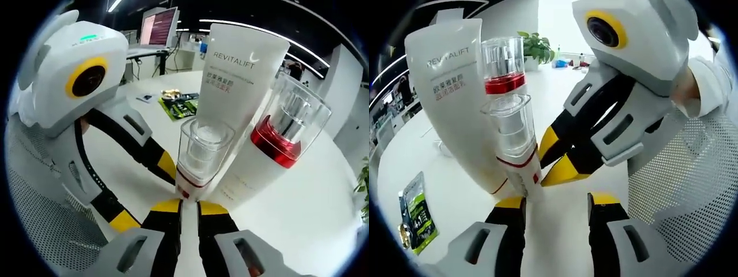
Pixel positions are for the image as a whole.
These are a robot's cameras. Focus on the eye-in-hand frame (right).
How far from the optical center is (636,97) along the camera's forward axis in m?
0.07

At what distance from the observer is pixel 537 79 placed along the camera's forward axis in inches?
23.26

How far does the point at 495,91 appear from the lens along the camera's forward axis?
87 mm

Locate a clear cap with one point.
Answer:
(502, 65)

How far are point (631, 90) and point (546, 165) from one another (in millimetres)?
107

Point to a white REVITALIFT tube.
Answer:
[447,99]

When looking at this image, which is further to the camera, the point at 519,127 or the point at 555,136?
the point at 555,136

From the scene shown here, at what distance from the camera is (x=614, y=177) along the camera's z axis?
16.4 cm

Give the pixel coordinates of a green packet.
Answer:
(418, 213)

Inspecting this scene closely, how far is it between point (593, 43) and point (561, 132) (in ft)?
0.27

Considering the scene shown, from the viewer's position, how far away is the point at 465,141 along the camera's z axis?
0.07m

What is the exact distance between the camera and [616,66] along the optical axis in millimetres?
75

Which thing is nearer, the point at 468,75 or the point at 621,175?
the point at 468,75

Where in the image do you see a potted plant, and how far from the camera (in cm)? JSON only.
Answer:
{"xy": [536, 46], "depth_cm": 69.6}

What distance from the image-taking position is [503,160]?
0.08 metres

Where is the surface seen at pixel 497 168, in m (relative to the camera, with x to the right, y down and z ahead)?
(-0.055, 0.027, 0.104)

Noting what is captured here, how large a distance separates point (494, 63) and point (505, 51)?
0.01 meters

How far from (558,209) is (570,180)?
66mm

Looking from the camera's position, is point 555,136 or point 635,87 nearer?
point 635,87

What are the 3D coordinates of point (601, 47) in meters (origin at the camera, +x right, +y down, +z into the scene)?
(0.031, -0.063, 0.063)

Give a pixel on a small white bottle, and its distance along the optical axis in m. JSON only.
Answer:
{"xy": [513, 135], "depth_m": 0.069}

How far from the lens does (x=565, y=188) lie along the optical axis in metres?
0.15
